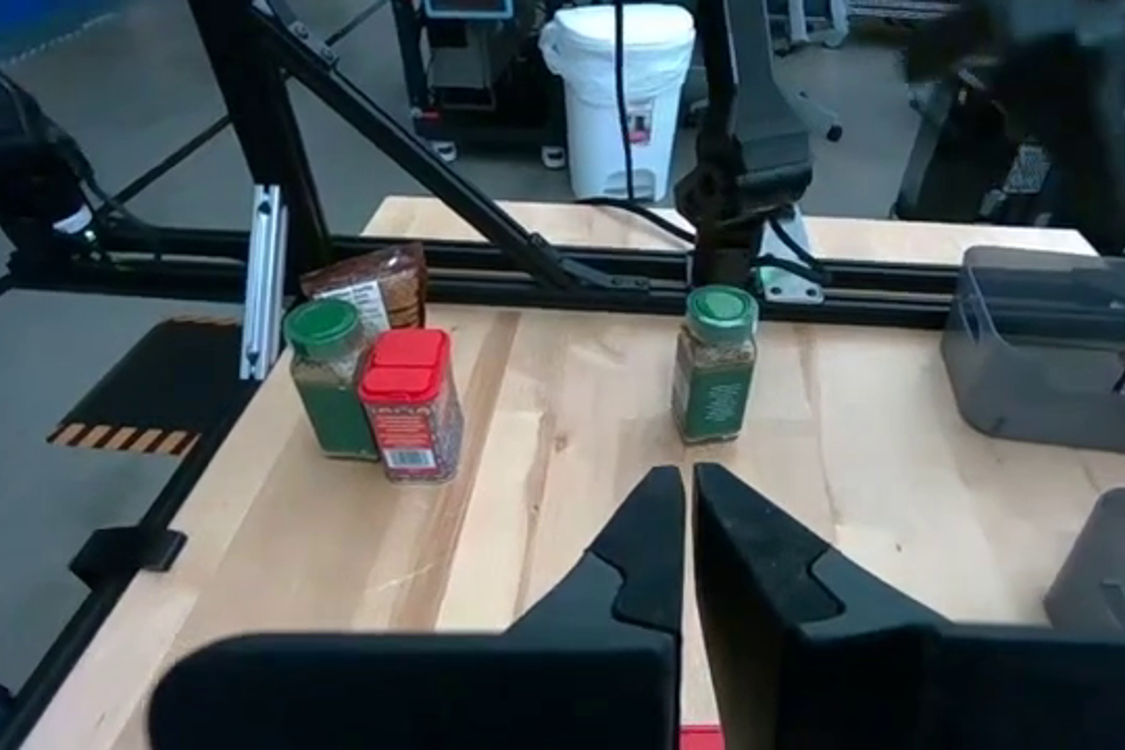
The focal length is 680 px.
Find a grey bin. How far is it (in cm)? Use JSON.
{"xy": [1055, 311], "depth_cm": 54.0}
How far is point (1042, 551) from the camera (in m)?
0.418
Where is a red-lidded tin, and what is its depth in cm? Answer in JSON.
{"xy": [407, 386], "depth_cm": 40.0}
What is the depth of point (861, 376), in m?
0.536
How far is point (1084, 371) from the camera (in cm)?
53.9
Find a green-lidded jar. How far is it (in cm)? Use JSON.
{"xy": [717, 336], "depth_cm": 41.4}
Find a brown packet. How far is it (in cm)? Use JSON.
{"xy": [380, 280], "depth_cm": 43.7}
